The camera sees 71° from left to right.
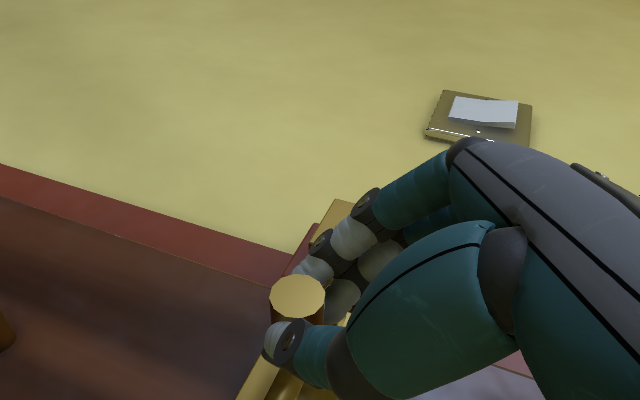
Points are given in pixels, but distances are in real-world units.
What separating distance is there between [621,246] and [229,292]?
17.3 centimetres

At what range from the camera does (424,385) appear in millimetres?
85

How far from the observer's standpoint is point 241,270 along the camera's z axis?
268 millimetres

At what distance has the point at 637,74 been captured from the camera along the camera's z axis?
51.4 cm

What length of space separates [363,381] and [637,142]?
0.42 metres

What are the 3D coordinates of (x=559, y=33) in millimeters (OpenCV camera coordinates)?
(326, -227, 615)

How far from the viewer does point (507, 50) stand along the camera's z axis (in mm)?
563

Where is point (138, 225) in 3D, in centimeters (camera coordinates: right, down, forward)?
(-11.9, 1.7, 29.6)

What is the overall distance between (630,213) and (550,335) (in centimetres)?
2.3

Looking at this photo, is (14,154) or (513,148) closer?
(513,148)

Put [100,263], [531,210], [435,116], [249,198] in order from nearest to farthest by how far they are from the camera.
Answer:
[531,210] → [100,263] → [249,198] → [435,116]

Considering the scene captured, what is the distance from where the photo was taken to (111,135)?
39.1 centimetres

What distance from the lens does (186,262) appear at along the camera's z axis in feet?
0.73

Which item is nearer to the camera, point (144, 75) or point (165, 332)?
point (165, 332)

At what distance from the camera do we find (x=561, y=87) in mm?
483

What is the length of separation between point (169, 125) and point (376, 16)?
0.39 metres

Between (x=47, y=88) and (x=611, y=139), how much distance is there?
0.54 metres

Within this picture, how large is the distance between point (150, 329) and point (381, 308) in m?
0.14

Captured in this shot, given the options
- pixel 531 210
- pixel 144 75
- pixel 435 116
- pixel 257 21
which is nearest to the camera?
pixel 531 210

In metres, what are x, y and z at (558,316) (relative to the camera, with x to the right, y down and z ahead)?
(0.032, 0.016, 0.061)

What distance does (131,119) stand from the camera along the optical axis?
1.354 ft

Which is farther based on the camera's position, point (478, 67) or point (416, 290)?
point (478, 67)

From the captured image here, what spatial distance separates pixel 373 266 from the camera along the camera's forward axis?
15.7 cm
